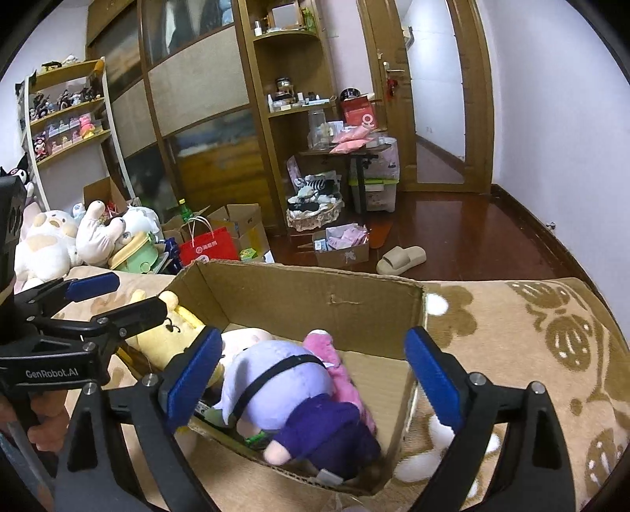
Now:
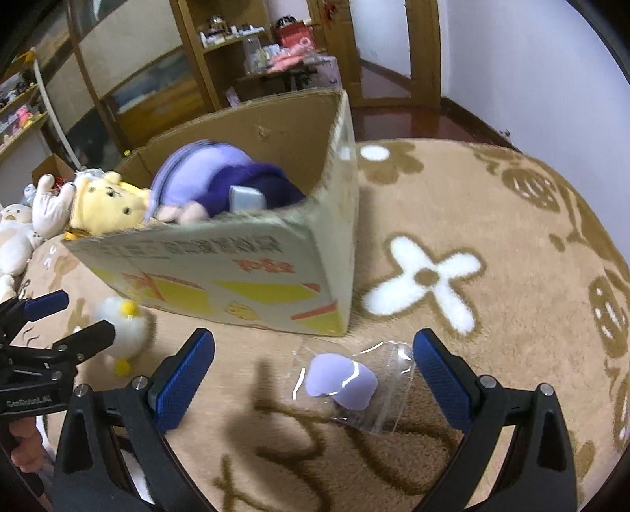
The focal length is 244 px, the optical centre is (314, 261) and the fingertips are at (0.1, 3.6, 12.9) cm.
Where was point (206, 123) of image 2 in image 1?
[275, 271]
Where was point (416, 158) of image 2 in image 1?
[471, 315]
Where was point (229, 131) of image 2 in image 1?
[296, 286]
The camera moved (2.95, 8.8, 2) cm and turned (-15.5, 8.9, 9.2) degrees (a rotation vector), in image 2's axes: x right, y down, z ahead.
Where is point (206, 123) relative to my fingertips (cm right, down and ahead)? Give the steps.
Same point in image 1: (275, 271)
Lens distortion: too large to triangulate
Depth ~ 18.2 cm
Right of the camera ~ -9.9 cm
Down from the camera ~ -12.7 cm
Offset = (right, down, depth) - fingertips = (-9.9, -12.7, 18.2) - (0.1, 3.6, 12.9) = (-10.0, -16.3, 5.3) cm
Would closing now pinch that exact spot? no
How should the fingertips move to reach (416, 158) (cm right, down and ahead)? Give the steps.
Same point in image 1: (471, 315)
Lens distortion: too large to triangulate
Depth ~ 25.2 cm
Right of the camera ~ 12.2 cm
Down from the camera ~ -12.2 cm
Offset = (right, down, depth) - fingertips = (12.2, -12.2, 25.2) - (0.1, 3.6, 12.9) = (12.1, -15.8, 12.3) cm
Would closing now pinch that exact spot? no
